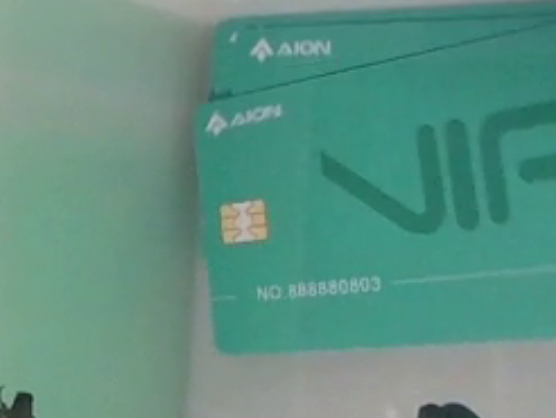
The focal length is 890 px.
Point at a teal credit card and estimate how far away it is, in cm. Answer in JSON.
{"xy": [417, 197], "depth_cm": 17.0}
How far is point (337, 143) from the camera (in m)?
0.180
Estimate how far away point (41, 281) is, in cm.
17.2
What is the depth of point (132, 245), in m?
0.194
